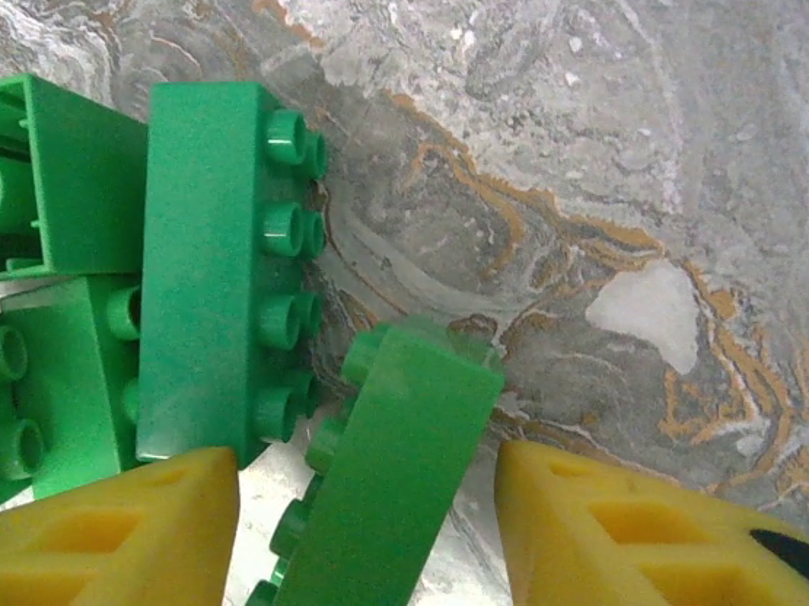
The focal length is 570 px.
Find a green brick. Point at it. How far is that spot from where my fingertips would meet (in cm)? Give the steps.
Where the fingertips would meet: pixel (368, 472), depth ≈ 9.3 cm
Green brick: pixel (389, 475), depth ≈ 8.5 cm
Forward = object depth - fingertip depth = 8.5 - 9.3 = -0.8 cm
Right of the fingertips ≈ 0.3 cm
Down from the fingertips ≈ -0.3 cm
Total distance = √(forward² + right² + down²) = √((-0.8)² + 0.3² + (-0.3)²) = 0.9 cm
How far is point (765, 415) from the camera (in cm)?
10.3
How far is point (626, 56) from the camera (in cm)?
11.0
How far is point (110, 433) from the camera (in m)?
0.092
